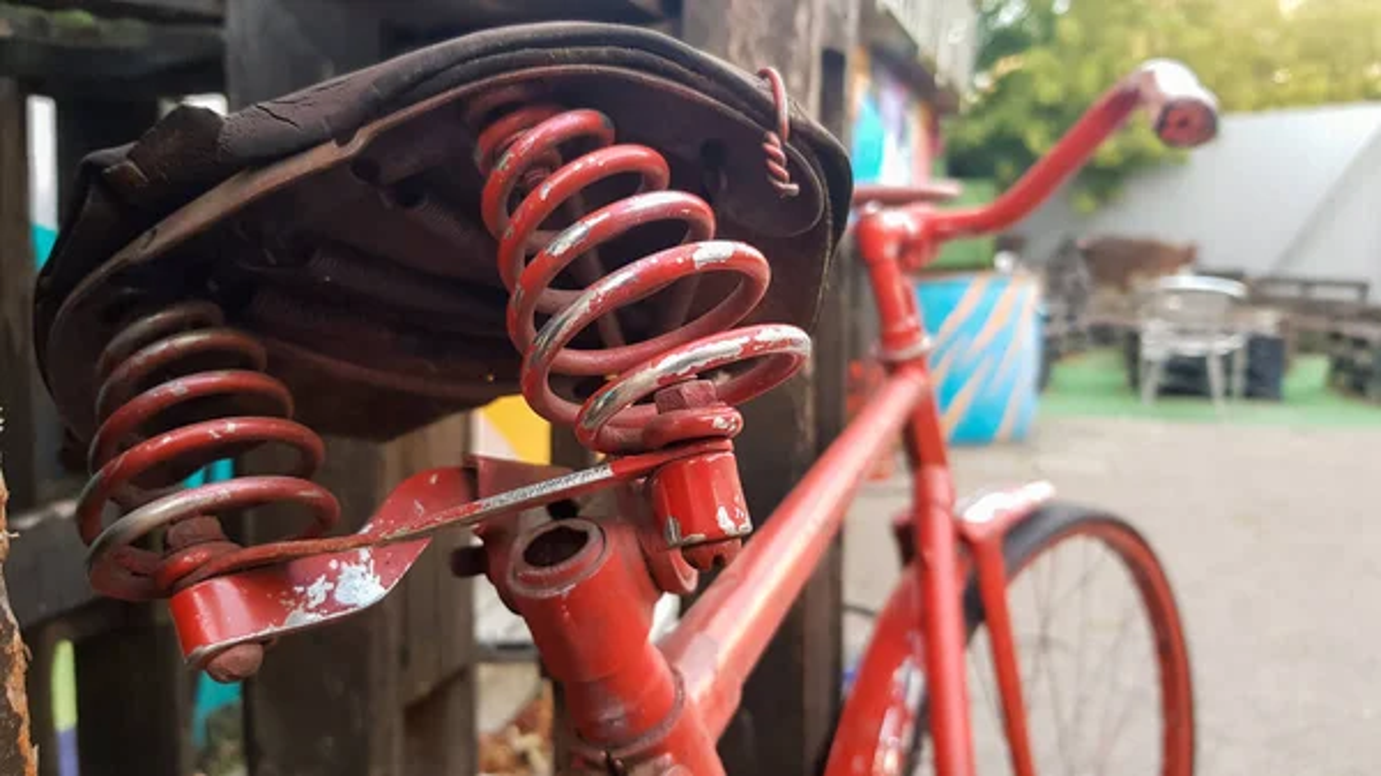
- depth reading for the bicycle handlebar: 1.37 m
